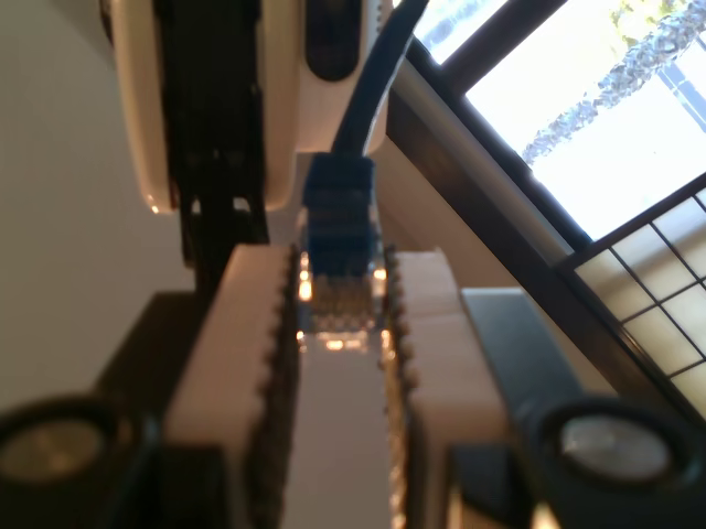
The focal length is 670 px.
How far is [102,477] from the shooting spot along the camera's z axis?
0.07 m

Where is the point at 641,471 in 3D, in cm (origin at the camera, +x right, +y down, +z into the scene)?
(3.0, 2.1, 7.1)

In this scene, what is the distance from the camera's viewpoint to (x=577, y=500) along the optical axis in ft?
0.22

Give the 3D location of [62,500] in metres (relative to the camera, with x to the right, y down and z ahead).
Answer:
(-0.029, 0.023, 0.068)

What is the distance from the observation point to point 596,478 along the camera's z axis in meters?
0.07

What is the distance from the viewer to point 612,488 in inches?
2.71

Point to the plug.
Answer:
(337,220)

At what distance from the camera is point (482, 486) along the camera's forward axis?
2.88 inches

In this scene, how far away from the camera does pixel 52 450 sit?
73 millimetres

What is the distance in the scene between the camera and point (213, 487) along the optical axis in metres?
0.07

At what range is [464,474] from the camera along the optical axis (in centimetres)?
7.2
